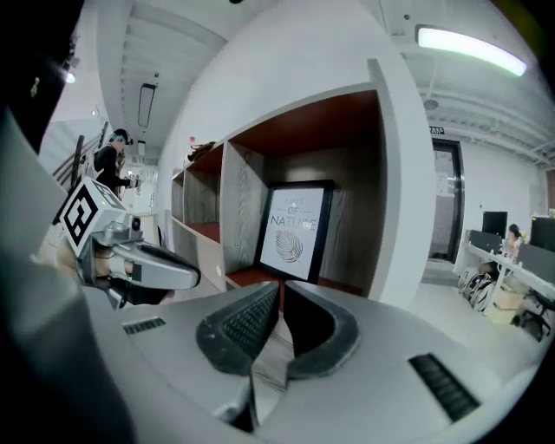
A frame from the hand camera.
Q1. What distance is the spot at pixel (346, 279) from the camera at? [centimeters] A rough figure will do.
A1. 23 cm

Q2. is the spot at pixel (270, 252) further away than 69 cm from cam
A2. No

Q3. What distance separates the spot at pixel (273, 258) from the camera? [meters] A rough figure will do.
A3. 0.28 m

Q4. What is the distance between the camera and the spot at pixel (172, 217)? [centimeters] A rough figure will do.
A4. 62 cm

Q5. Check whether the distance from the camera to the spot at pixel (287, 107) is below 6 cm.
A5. No

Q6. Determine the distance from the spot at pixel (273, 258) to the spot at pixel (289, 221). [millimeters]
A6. 90 mm

